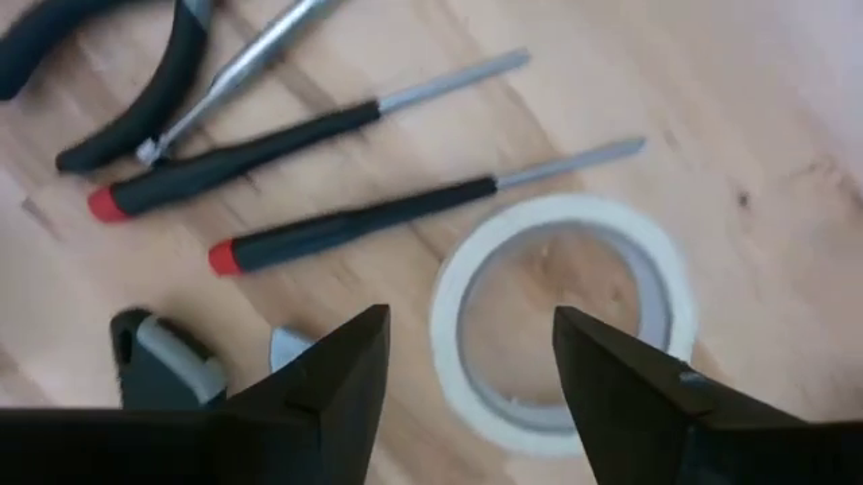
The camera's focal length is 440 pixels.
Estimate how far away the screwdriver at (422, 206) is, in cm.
16.4
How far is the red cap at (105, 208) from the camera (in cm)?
14.7
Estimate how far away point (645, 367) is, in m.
0.072
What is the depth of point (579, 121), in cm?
16.5
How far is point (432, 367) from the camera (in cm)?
17.3
